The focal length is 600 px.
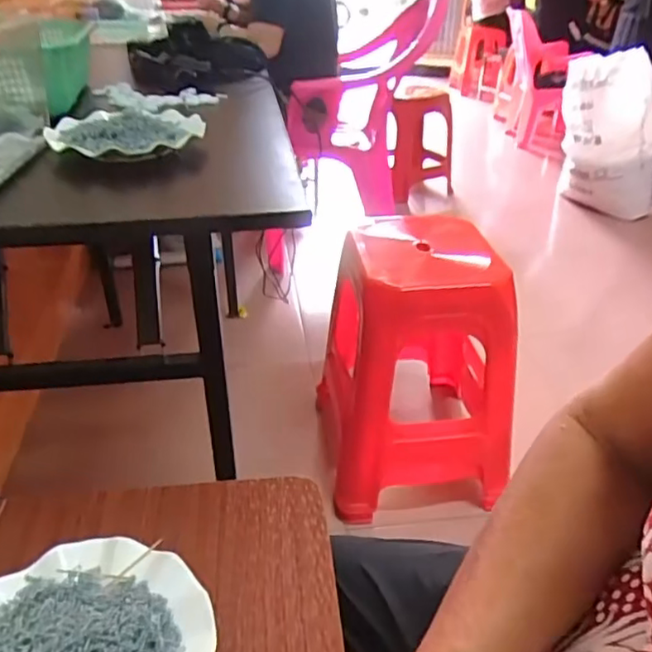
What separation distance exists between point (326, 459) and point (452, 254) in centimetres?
76.4

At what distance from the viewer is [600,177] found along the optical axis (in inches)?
97.11

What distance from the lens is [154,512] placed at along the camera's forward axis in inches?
21.19

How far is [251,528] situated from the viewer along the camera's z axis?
0.531 m

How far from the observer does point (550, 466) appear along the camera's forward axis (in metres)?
0.327

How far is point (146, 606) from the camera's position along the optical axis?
1.427 feet

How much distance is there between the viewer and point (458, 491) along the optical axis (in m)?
1.174

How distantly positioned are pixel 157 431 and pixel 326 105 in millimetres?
1162

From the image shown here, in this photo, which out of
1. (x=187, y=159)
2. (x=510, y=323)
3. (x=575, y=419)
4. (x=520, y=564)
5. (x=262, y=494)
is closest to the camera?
(x=520, y=564)

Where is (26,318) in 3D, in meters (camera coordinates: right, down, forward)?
(-0.895, -0.021, 1.805)

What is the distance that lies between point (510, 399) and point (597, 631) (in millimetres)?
853

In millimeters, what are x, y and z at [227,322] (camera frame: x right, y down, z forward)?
(-309, -12, 1902)

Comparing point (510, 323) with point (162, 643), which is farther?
point (510, 323)

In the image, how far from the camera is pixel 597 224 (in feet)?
8.648

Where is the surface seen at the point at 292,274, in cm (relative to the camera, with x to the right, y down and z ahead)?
(-12.7, -19.6, 228.2)

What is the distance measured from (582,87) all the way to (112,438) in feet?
7.204

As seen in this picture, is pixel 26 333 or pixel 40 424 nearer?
pixel 40 424

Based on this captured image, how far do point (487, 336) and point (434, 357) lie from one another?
0.451 metres

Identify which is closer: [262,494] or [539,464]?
[539,464]

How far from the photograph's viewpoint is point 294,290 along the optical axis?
226.2 centimetres

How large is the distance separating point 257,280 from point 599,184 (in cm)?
155.3

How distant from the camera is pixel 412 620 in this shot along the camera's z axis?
474 mm

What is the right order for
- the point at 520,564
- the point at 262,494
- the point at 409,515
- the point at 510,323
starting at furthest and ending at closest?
1. the point at 409,515
2. the point at 510,323
3. the point at 262,494
4. the point at 520,564
